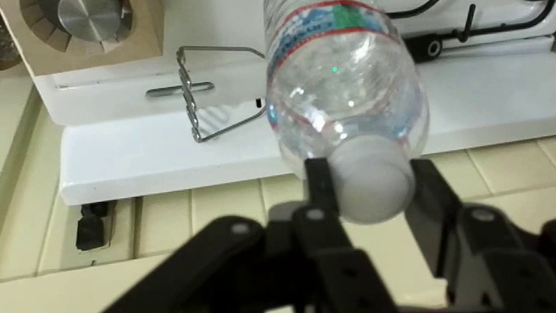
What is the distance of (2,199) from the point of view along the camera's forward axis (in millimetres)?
609

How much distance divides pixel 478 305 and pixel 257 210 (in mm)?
472

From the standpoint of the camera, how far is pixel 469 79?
1.975 ft

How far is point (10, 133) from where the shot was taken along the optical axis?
679mm

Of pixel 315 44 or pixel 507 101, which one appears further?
pixel 507 101

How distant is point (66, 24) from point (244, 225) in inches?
12.76

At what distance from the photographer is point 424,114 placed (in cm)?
19.1

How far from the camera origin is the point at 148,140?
56.3 centimetres

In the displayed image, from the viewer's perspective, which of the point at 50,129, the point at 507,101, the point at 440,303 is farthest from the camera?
the point at 50,129

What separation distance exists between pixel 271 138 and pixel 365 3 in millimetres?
351

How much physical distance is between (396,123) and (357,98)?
0.02 metres

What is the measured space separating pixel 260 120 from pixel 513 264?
18.94 inches

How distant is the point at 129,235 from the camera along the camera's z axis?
1.814 ft

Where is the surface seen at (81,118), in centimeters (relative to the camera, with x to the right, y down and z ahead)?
(-21.7, -4.2, 56.3)

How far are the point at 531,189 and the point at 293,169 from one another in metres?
0.45

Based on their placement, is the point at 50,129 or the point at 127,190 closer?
the point at 127,190

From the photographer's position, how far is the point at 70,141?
1.849ft

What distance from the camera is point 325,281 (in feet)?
0.31

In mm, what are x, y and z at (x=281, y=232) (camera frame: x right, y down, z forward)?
(1, 19, 128)

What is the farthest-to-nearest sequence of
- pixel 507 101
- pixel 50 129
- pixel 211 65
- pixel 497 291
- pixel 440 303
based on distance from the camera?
pixel 50 129
pixel 507 101
pixel 211 65
pixel 440 303
pixel 497 291

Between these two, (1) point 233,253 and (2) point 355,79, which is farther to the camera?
(2) point 355,79

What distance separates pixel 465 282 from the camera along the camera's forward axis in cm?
11.8

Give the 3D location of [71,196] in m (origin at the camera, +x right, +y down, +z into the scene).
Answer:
(-0.223, 0.043, 0.551)
